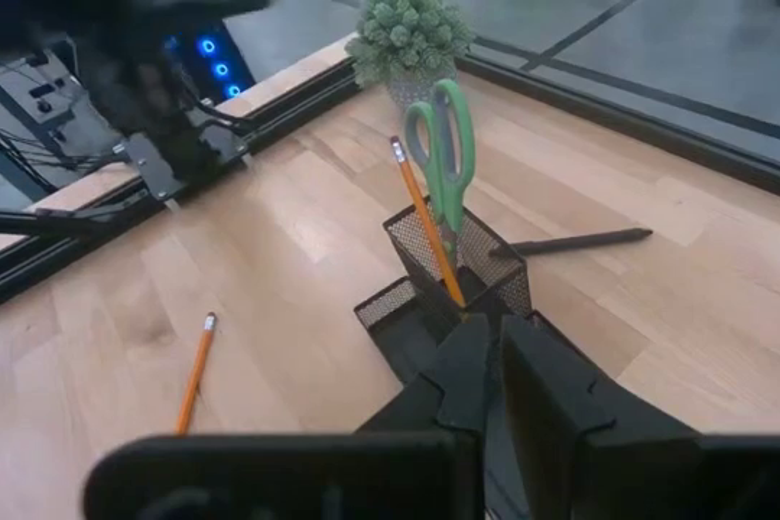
The gap from the gripper tips to the pencil at (x=185, y=418) is around 387 millimetres.
